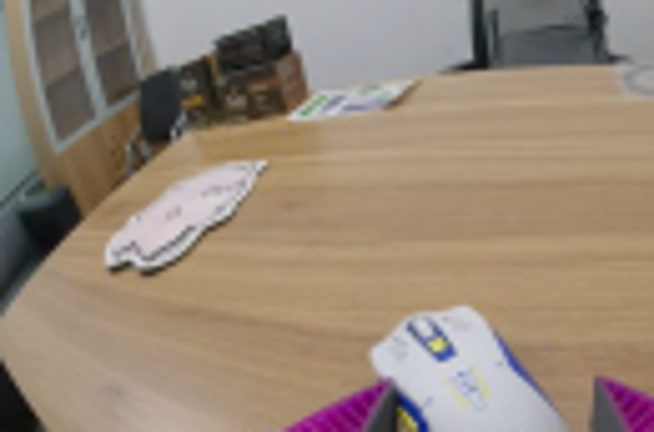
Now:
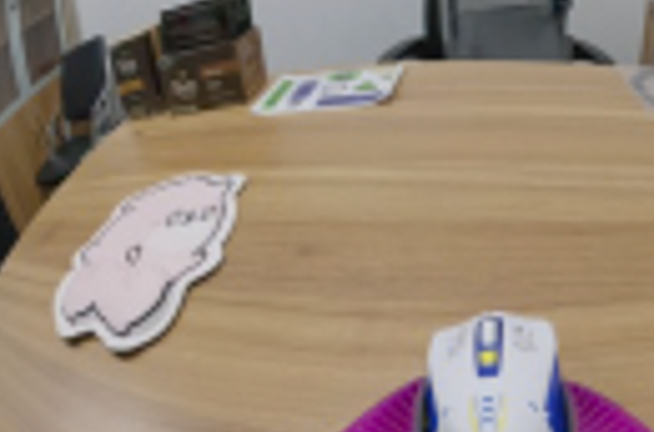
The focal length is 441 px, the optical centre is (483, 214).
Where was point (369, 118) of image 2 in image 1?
[379, 118]
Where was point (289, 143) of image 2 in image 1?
[309, 138]
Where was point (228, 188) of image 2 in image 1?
[253, 169]
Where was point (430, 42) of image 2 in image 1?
[477, 64]
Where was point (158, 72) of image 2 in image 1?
[215, 90]
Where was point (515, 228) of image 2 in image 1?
[452, 185]
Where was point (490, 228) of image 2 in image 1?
[432, 186]
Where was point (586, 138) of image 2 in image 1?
[552, 120]
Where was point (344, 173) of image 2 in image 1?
[341, 156]
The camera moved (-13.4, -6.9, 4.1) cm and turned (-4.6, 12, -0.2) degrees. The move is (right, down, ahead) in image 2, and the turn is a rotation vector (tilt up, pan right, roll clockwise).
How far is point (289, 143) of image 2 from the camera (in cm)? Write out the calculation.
Match in image 1: (309, 138)
Lens distortion: too large to triangulate
Depth: about 45.8 cm
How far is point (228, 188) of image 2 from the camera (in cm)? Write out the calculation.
Match in image 1: (253, 169)
Lens distortion: too large to triangulate
Depth: about 38.1 cm
